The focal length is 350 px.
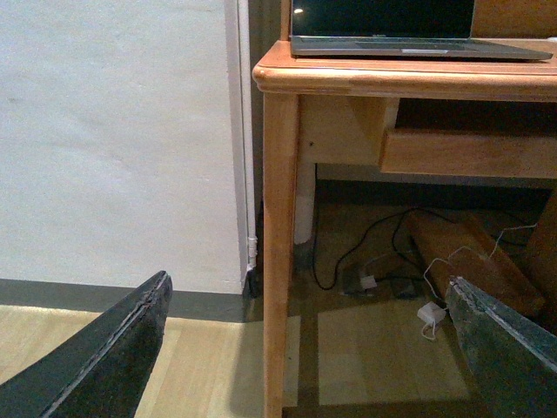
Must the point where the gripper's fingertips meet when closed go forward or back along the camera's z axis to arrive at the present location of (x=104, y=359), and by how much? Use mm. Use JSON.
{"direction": "back", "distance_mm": 34}

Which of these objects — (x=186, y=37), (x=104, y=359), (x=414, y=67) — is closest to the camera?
(x=104, y=359)

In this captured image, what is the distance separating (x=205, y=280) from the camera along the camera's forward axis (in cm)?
92.6

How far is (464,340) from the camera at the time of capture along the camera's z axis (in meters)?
0.093

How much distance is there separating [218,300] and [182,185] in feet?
1.175

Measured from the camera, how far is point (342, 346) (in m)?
0.940

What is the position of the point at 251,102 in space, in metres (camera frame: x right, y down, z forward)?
(-0.055, -0.227, 0.706)

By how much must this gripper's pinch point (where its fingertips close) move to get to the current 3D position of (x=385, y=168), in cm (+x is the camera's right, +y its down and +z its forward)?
(10.9, -7.1, 28.0)

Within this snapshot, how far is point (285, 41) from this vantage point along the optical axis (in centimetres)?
57.4

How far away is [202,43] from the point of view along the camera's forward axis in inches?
24.51

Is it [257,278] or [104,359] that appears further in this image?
[257,278]

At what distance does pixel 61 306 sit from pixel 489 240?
134.7 centimetres

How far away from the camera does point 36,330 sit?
95.5 centimetres

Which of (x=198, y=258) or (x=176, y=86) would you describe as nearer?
(x=176, y=86)

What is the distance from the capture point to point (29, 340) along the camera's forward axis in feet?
3.051

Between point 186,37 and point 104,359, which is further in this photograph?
point 186,37

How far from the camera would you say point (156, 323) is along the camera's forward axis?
0.295 feet

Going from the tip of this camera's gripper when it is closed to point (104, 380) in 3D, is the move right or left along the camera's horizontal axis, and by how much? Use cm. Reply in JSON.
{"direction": "left", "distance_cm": 4.4}

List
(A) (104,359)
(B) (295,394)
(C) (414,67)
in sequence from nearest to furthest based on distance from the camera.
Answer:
1. (A) (104,359)
2. (C) (414,67)
3. (B) (295,394)

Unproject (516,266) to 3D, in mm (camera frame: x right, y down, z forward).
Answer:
(725, 158, 1047)

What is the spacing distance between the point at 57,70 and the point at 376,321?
3.238 feet

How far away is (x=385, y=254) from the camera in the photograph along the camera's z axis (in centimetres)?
127.8

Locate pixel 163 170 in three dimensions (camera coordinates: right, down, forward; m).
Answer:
(-0.251, -0.095, 0.757)

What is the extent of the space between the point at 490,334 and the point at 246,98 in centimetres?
68.1

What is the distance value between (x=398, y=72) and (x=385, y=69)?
0.014 metres

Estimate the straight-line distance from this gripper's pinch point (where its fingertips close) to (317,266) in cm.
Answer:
113.2

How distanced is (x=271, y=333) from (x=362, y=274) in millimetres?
666
